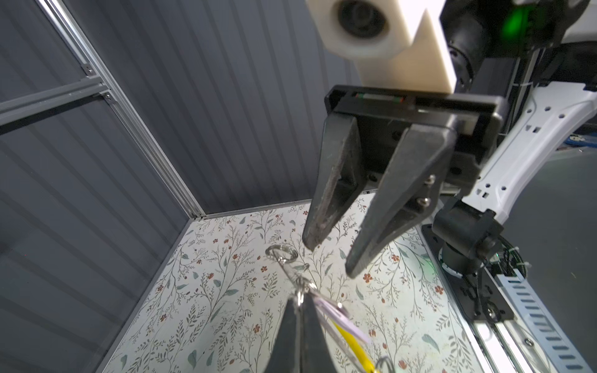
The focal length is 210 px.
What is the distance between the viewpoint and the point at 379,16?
0.079 metres

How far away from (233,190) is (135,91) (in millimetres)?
380

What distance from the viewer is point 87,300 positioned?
0.468 meters

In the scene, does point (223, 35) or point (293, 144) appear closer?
point (223, 35)

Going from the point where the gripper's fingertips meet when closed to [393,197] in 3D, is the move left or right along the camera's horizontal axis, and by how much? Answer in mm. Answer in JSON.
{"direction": "right", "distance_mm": 49}

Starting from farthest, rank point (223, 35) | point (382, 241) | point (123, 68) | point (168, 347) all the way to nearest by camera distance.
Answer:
point (123, 68)
point (223, 35)
point (168, 347)
point (382, 241)

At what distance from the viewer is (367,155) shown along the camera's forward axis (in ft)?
0.490

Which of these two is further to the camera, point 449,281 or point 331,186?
point 449,281

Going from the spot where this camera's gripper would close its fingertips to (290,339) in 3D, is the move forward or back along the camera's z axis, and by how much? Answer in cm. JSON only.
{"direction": "back", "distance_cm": 2.6}

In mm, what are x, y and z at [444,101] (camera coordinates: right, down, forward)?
(78, -43, 112)

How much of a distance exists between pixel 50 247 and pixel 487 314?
32.20 inches

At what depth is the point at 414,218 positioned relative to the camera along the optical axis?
0.132 metres

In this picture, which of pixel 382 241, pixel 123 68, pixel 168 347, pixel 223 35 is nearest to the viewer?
pixel 382 241

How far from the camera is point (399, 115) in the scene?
0.116 meters

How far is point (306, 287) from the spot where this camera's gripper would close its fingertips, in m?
0.017

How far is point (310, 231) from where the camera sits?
12.4 cm

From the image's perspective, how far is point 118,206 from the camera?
0.558 m

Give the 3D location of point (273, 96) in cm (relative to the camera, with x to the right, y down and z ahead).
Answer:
(-6.7, -22.4, 55.8)

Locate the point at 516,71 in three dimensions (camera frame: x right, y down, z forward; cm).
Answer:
(51.1, -25.3, 49.0)

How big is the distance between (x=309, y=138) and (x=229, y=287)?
430 millimetres

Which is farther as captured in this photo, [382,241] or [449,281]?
[449,281]

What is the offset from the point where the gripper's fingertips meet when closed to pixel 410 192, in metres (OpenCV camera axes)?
(0.058, -0.048, 0.012)

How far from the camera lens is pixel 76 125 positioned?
493 mm

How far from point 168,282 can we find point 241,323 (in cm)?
27.1

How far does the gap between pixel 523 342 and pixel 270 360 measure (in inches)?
18.30

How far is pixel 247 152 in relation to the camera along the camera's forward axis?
0.662 m

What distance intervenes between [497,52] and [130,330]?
30.30 inches
